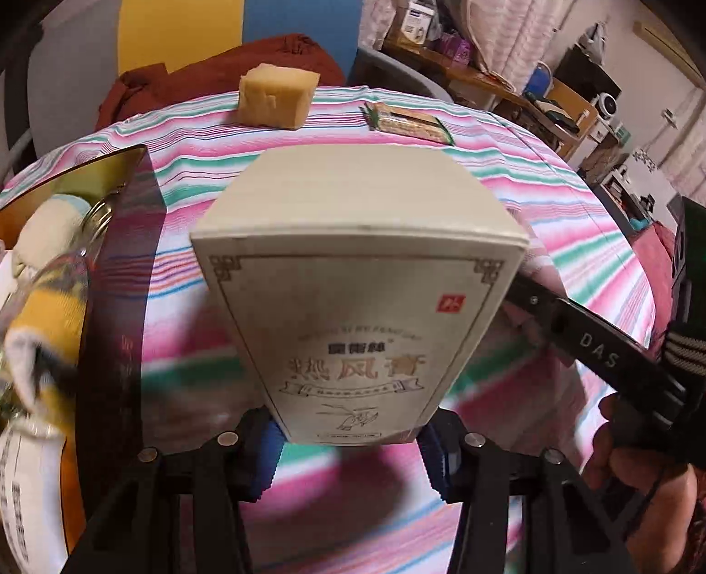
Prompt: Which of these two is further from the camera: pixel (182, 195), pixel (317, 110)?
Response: Pixel (317, 110)

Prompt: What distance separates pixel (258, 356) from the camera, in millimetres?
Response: About 60 mm

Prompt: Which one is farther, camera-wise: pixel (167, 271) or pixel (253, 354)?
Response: Pixel (167, 271)

